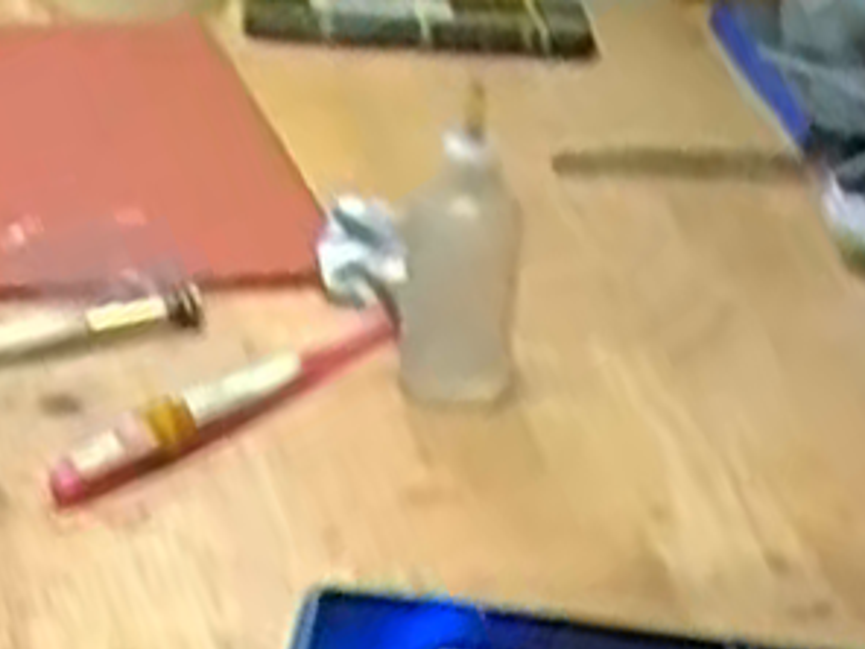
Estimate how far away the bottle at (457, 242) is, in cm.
70.4
